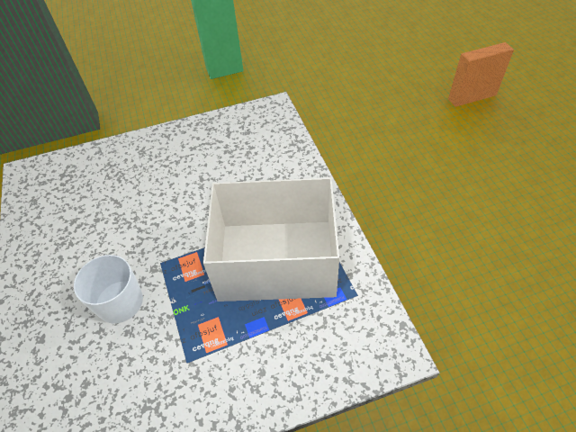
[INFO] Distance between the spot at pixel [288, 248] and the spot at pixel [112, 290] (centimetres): 38 centimetres
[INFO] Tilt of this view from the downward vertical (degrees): 37°
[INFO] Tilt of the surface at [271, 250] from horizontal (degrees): 0°
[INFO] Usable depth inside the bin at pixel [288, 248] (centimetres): 15 centimetres
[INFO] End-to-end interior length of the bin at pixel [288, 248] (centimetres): 24 centimetres
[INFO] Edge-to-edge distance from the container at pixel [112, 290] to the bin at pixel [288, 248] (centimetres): 15 centimetres
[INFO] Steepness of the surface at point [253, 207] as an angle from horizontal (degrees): 90°
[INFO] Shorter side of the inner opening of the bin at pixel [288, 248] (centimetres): 18 centimetres
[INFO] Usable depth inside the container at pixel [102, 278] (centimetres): 9 centimetres
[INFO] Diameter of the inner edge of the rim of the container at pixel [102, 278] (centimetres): 10 centimetres
